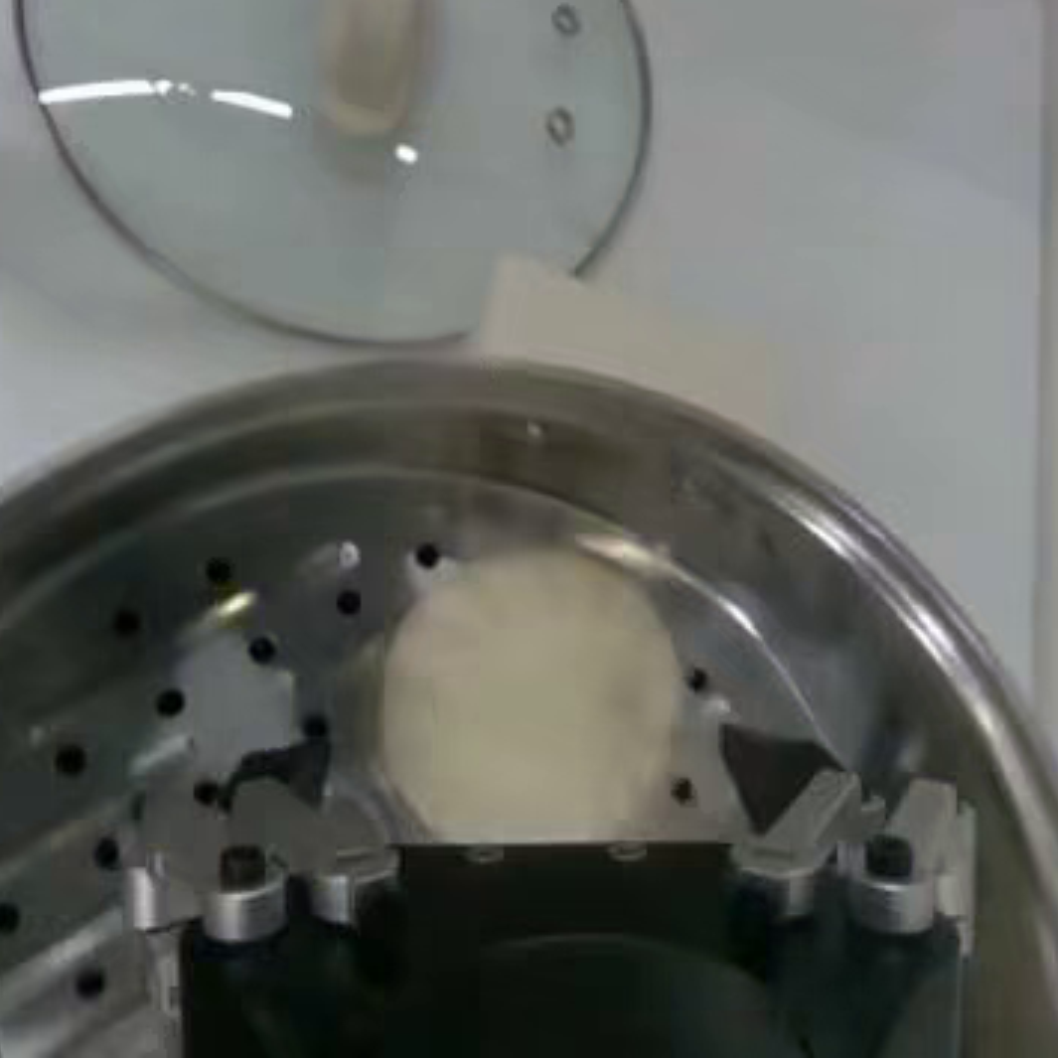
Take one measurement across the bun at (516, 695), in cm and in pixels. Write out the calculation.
Real size ≈ 8.2 cm
Edge pixels: (379, 695), (686, 695)
Size in pixels = 686 - 379 = 307 px
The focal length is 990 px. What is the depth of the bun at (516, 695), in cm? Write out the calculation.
Depth = focal length · real size / size in pixels = 990 · 8.2 / 307 = 26.4 cm
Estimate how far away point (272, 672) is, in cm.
24.6
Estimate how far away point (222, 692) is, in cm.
24.2
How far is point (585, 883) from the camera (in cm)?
15.6
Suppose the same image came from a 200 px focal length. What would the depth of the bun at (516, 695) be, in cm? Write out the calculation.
Depth = focal length · real size / size in pixels = 200 · 8.2 / 307 = 5.3 cm
